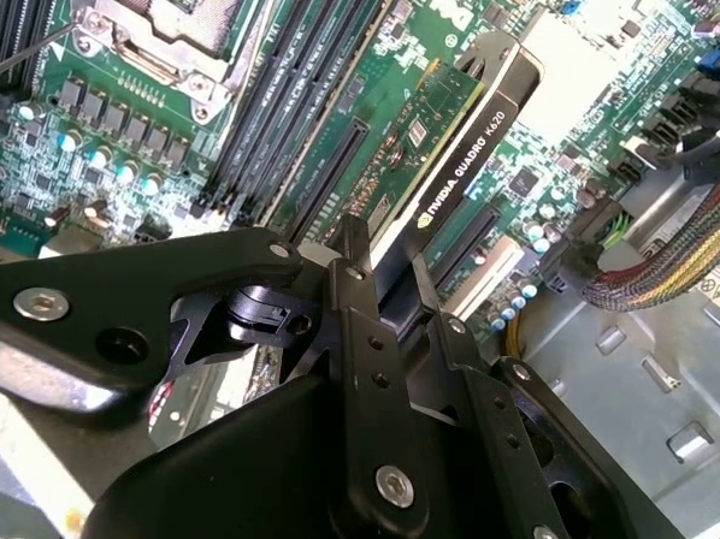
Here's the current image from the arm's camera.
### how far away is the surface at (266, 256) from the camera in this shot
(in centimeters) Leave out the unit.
10.7

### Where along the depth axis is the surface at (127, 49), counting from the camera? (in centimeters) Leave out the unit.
21.0

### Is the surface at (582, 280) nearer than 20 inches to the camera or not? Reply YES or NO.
YES.

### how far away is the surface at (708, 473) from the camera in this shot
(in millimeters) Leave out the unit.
160

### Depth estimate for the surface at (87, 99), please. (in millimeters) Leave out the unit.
216

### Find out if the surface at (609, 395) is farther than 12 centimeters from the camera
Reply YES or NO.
YES.

